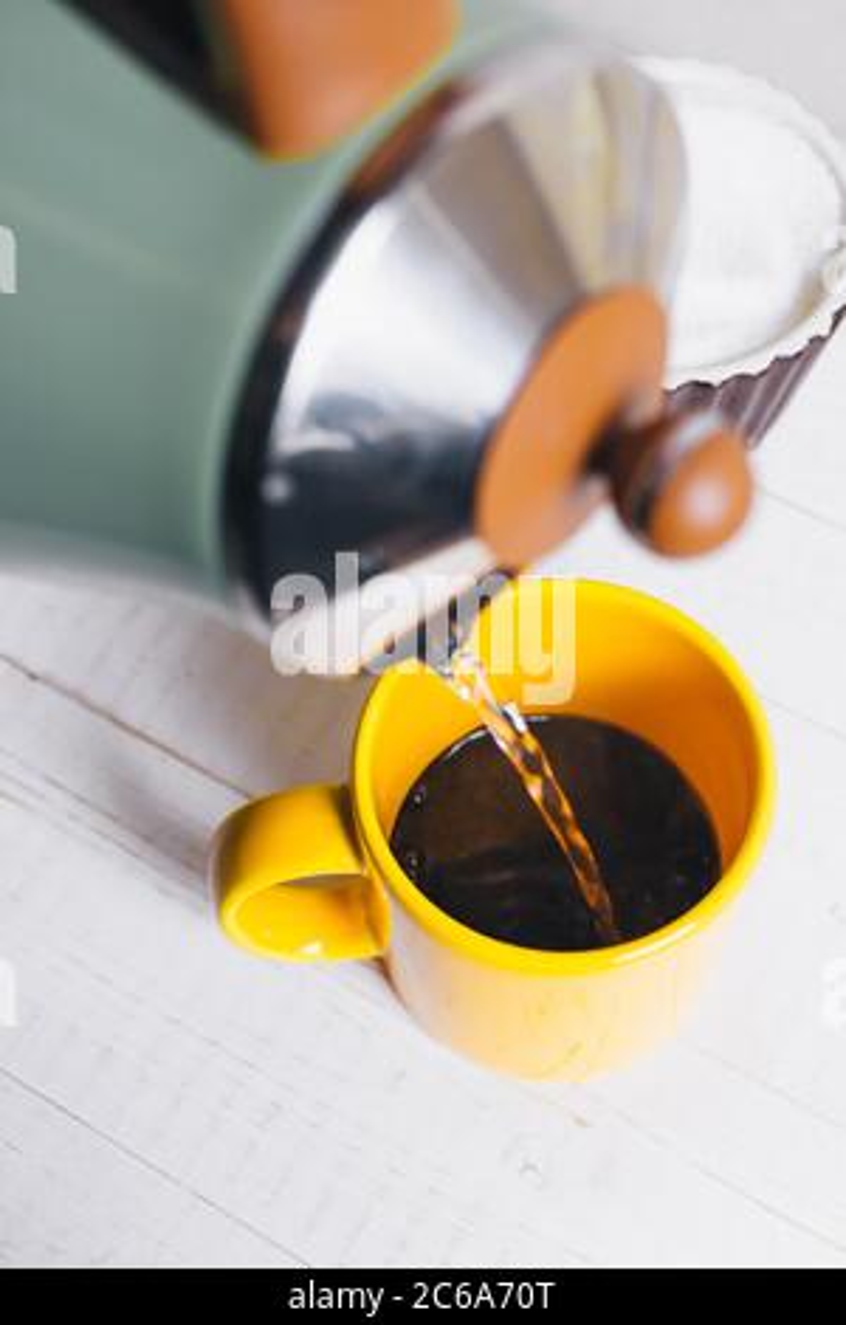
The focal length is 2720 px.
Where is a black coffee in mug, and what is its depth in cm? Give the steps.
Location: (523, 855)
Edge pixels: (393, 835), (714, 838)
Apparent span = √((714 − 393)² + (838 − 835)²) = 321 px
Real span ≈ 7.2 cm
Distance = focal length × real span ÷ apparent span = 2720 × 7.2 ÷ 321 = 61.0 cm
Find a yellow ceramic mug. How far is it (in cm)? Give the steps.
Location: (455, 968)
Edge pixels: (252, 951), (759, 714)
Apparent span = √((759 − 252)² + (951 − 714)²) = 560 px
Real span ≈ 12.0 cm
Distance = focal length × real span ÷ apparent span = 2720 × 12.0 ÷ 560 = 58.3 cm
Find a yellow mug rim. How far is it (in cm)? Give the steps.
Location: (607, 954)
Edge pixels: (387, 886), (771, 751)
Apparent span = √((771 − 387)² + (886 − 751)²) = 407 px
Real span ≈ 8.2 cm
Distance = focal length × real span ÷ apparent span = 2720 × 8.2 ÷ 407 = 54.8 cm
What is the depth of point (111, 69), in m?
0.441
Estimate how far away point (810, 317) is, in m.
0.662
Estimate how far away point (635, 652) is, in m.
0.597
